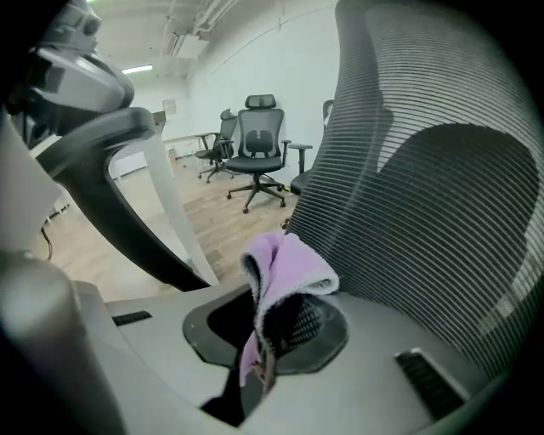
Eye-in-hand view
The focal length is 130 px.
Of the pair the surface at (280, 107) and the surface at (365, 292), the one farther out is the surface at (280, 107).
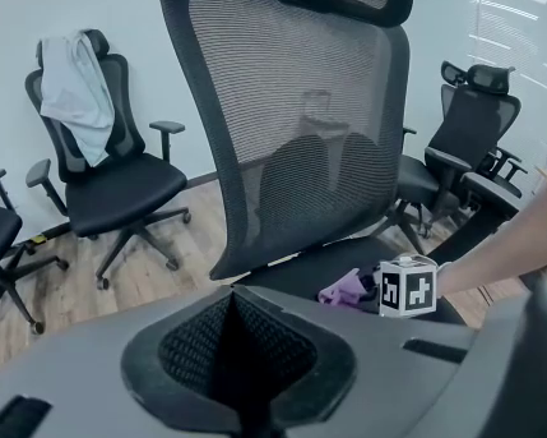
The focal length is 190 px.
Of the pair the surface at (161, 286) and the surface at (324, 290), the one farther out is the surface at (161, 286).
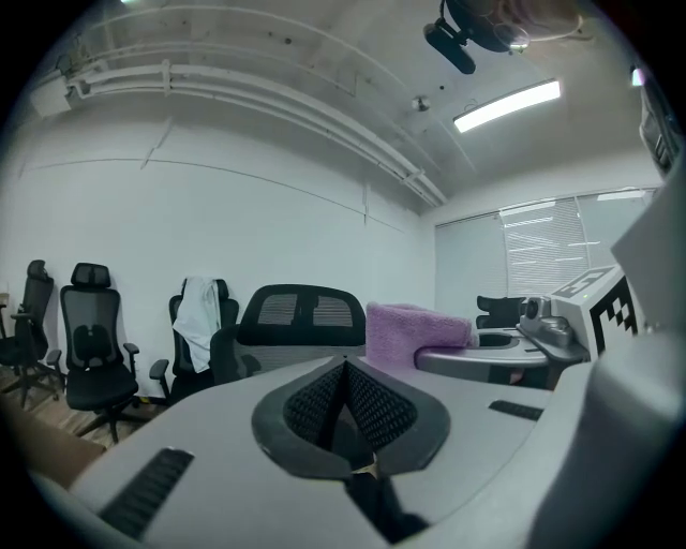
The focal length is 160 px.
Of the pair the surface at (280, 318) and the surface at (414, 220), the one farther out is the surface at (414, 220).
